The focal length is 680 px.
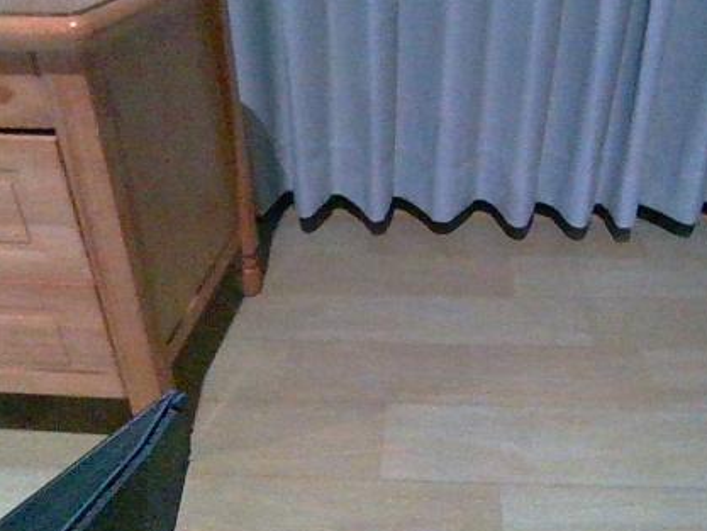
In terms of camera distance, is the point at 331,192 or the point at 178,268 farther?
the point at 331,192

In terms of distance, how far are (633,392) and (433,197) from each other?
0.481 m

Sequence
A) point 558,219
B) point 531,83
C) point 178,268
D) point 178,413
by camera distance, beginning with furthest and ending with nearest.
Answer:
point 558,219
point 531,83
point 178,268
point 178,413

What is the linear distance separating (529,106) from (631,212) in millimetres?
279

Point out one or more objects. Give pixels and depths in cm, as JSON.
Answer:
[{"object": "floor", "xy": [541, 445], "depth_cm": 81.3}]

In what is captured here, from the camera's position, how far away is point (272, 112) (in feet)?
3.873

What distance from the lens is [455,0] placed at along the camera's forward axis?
3.211 ft

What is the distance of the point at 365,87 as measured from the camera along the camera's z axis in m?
1.106

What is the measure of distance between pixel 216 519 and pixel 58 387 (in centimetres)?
21.8

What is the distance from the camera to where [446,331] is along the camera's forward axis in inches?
39.65

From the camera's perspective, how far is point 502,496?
751 mm

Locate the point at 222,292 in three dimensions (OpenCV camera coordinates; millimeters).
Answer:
(-211, 44, 1125)

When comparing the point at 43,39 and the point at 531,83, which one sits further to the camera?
the point at 531,83

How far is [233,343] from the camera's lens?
1.010 m

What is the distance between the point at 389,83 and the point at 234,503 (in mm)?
673

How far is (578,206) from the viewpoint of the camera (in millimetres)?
1155

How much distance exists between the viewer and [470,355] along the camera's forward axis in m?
0.961

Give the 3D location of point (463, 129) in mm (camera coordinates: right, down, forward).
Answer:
(183, -225, 1109)
